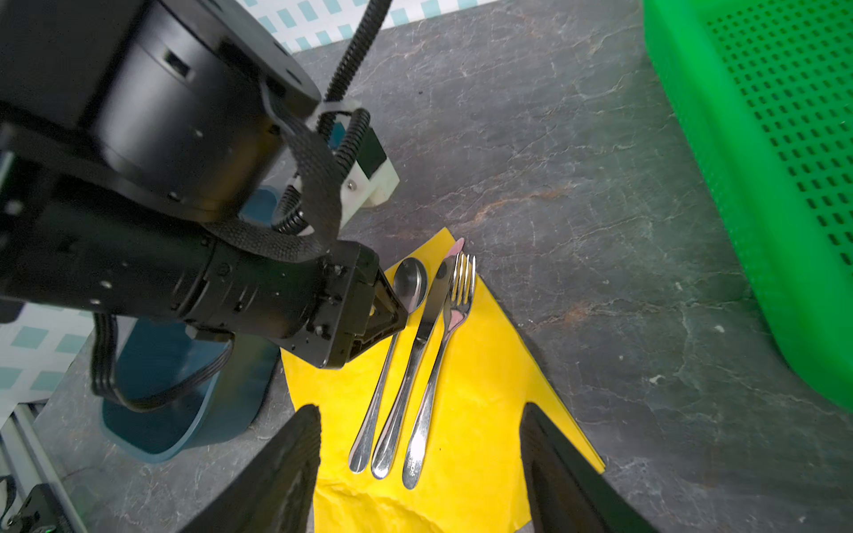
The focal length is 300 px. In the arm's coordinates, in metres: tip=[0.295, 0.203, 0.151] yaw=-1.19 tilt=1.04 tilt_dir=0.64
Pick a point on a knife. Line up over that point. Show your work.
Knife: pixel (389, 437)
Going straight down, the gripper lands at: (496, 430)
Error right in the picture ≈ -0.082 m
Error up in the picture ≈ -0.004 m
Picture right, in the arm's axes = (cos(yaw), sin(yaw)) = (cos(-1.19), sin(-1.19)) = (0.372, -0.928)
Picture up, in the arm's axes = (-sin(yaw), cos(yaw)) = (0.928, 0.372)
Move = error right * picture right + error up * picture up = -0.082 * (0.372, -0.928) + (-0.004) * (0.928, 0.372) = (-0.034, 0.075) m
Target = tip + move = (0.295, 0.203) + (-0.034, 0.075) = (0.261, 0.278) m
Length of the move = sqrt((-0.034)^2 + 0.075^2) = 0.082 m
Lined up already (within 0.02 m)? 0.082 >= 0.02, so no
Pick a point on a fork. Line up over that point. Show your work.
Fork: pixel (460, 296)
Going straight down, the gripper lands at: (496, 430)
Error right in the picture ≈ -0.017 m
Error up in the picture ≈ 0.093 m
Picture right, in the arm's axes = (cos(yaw), sin(yaw)) = (cos(-1.19), sin(-1.19)) = (0.372, -0.928)
Picture up, in the arm's axes = (-sin(yaw), cos(yaw)) = (0.928, 0.372)
Move = error right * picture right + error up * picture up = -0.017 * (0.372, -0.928) + 0.093 * (0.928, 0.372) = (0.080, 0.050) m
Target = tip + move = (0.295, 0.203) + (0.080, 0.050) = (0.375, 0.253) m
Length of the move = sqrt(0.080^2 + 0.050^2) = 0.094 m
Lined up already (within 0.02 m)? 0.094 >= 0.02, so no
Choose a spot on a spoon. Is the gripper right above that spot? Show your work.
Spoon: pixel (410, 278)
Going straight down, the gripper lands at: (496, 430)
Error right in the picture ≈ -0.062 m
Error up in the picture ≈ 0.116 m
Picture right, in the arm's axes = (cos(yaw), sin(yaw)) = (cos(-1.19), sin(-1.19)) = (0.372, -0.928)
Picture up, in the arm's axes = (-sin(yaw), cos(yaw)) = (0.928, 0.372)
Move = error right * picture right + error up * picture up = -0.062 * (0.372, -0.928) + 0.116 * (0.928, 0.372) = (0.085, 0.101) m
Target = tip + move = (0.295, 0.203) + (0.085, 0.101) = (0.380, 0.304) m
Length of the move = sqrt(0.085^2 + 0.101^2) = 0.132 m
Lined up (within 0.02 m)? 0.132 >= 0.02, so no
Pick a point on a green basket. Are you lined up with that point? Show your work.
Green basket: pixel (753, 63)
Going straight down, the gripper lands at: (496, 430)
Error right in the picture ≈ 0.230 m
Error up in the picture ≈ 0.229 m
Picture right, in the arm's axes = (cos(yaw), sin(yaw)) = (cos(-1.19), sin(-1.19)) = (0.372, -0.928)
Picture up, in the arm's axes = (-sin(yaw), cos(yaw)) = (0.928, 0.372)
Move = error right * picture right + error up * picture up = 0.230 * (0.372, -0.928) + 0.229 * (0.928, 0.372) = (0.298, -0.128) m
Target = tip + move = (0.295, 0.203) + (0.298, -0.128) = (0.593, 0.075) m
Length of the move = sqrt(0.298^2 + (-0.128)^2) = 0.324 m
Lined up (within 0.02 m)? 0.324 >= 0.02, so no
